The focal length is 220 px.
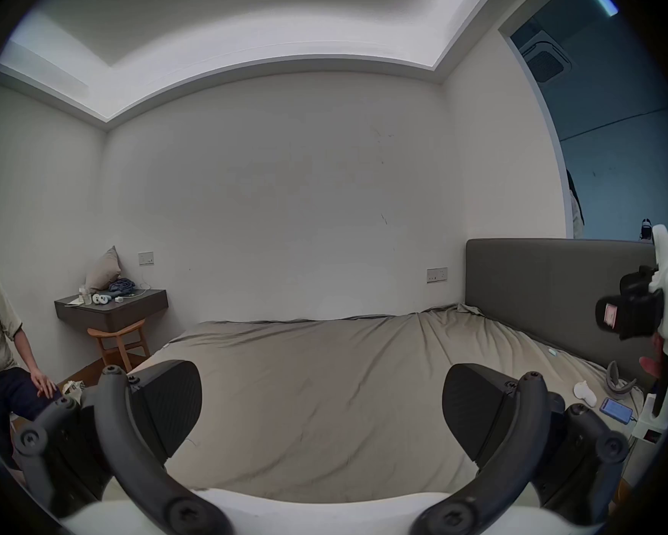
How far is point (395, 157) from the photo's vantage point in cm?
134.5

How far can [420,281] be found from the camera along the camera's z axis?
1455 mm

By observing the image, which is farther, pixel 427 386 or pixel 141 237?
pixel 141 237

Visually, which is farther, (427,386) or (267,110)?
(267,110)

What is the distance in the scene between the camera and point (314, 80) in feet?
4.03

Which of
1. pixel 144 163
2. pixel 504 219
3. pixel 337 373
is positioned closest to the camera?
pixel 337 373

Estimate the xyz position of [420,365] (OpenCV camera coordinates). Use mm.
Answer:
(364, 410, 803)

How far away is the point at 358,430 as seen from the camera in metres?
0.50

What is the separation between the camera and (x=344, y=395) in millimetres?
668

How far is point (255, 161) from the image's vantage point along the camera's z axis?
4.203 feet

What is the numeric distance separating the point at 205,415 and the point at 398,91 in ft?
7.26

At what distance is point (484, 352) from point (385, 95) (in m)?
1.79

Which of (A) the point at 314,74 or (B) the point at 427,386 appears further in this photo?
(A) the point at 314,74

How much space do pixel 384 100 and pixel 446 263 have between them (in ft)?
4.29

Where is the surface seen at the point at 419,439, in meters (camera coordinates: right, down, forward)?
(0.235, 0.461, 0.435)

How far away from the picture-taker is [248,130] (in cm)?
124.7

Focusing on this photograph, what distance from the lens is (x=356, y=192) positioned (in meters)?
1.36

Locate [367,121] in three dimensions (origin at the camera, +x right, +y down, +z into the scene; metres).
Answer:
(0.250, -1.031, 1.301)

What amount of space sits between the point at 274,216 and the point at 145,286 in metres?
1.24

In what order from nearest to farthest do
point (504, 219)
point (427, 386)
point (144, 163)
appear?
point (427, 386)
point (504, 219)
point (144, 163)

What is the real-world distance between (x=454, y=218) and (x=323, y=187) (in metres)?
0.97

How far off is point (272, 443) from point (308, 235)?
1.15 meters

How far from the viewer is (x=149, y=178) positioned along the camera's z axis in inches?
47.54
